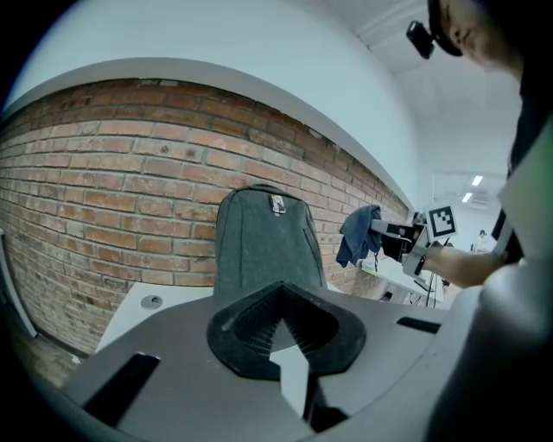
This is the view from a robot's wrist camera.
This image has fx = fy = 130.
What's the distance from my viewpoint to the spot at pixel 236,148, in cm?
38.5

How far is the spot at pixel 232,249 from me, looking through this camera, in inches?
9.6

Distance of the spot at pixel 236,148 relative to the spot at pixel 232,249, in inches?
12.9

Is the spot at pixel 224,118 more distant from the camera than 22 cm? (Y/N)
Y

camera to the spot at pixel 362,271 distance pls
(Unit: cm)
90.4

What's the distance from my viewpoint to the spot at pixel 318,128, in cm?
44.2

